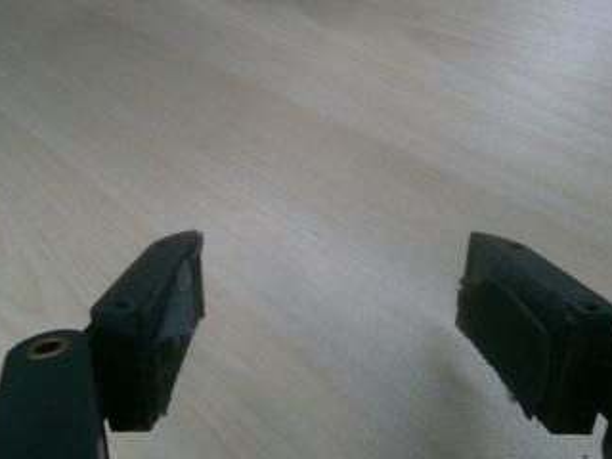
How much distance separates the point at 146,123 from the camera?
188mm

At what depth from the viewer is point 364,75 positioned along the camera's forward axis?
186 millimetres

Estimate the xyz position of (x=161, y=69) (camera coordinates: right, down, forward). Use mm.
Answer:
(-73, -80, 206)

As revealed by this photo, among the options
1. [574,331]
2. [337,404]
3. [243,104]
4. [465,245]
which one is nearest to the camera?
[574,331]

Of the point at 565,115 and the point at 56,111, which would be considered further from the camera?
the point at 56,111

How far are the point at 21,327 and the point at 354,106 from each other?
15.3 centimetres

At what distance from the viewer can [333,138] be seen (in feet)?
0.558

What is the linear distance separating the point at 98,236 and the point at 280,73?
0.108 m

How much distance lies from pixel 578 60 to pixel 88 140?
0.216 m

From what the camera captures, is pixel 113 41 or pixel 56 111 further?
pixel 113 41

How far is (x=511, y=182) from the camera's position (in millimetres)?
150

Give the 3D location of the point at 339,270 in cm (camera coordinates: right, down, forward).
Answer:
(1.1, 1.4, 14.1)

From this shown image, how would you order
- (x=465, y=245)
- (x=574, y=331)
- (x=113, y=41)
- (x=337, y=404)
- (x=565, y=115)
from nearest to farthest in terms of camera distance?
(x=574, y=331)
(x=337, y=404)
(x=465, y=245)
(x=565, y=115)
(x=113, y=41)

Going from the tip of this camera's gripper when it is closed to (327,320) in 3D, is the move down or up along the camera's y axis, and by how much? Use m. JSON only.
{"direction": "down", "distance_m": 0.022}

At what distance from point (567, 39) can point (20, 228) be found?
0.804ft

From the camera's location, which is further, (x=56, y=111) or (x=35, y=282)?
(x=56, y=111)

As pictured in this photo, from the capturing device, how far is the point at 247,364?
128 millimetres

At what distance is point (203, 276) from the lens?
5.72 inches

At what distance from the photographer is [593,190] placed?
144 mm

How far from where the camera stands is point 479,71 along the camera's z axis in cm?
17.9

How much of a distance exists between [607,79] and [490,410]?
5.53 inches

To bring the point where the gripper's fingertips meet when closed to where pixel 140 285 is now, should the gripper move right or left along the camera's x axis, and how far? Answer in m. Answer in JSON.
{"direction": "left", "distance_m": 0.034}

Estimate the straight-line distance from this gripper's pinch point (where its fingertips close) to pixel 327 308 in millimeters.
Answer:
29

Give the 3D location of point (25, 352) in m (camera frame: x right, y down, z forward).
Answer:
(-0.042, 0.018, 0.061)

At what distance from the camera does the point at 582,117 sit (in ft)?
0.527

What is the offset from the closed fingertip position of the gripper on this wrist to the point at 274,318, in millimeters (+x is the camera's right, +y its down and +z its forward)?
(-16, 22, 22)

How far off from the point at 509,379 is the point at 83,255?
146 mm
